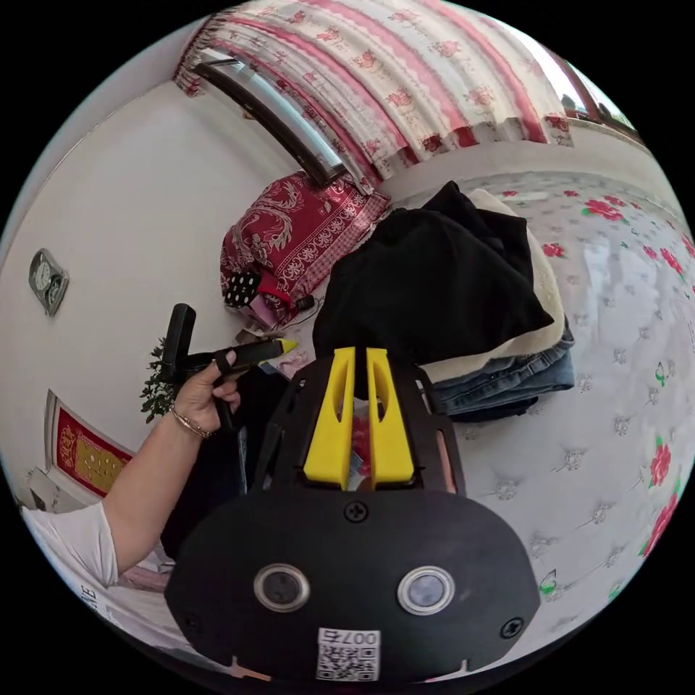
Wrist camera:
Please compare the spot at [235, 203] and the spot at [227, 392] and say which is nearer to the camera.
The spot at [227, 392]

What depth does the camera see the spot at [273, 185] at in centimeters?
About 81.6 cm

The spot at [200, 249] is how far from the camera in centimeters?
About 99.1 cm

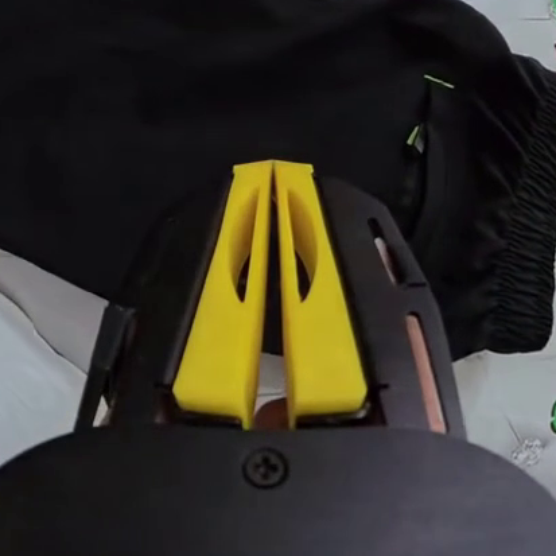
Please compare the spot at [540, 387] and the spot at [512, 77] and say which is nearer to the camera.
The spot at [512, 77]

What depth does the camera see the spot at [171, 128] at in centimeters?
About 19.6 cm

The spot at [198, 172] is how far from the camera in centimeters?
About 19.8 cm

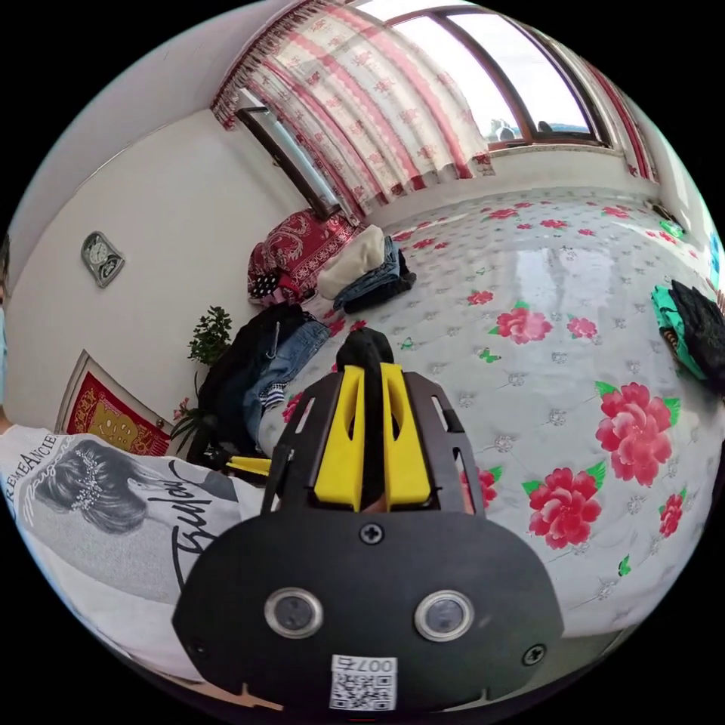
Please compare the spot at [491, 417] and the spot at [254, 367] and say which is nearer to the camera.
The spot at [491, 417]

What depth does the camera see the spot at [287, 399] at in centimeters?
About 72.1 cm

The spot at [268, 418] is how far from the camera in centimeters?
About 70.5 cm

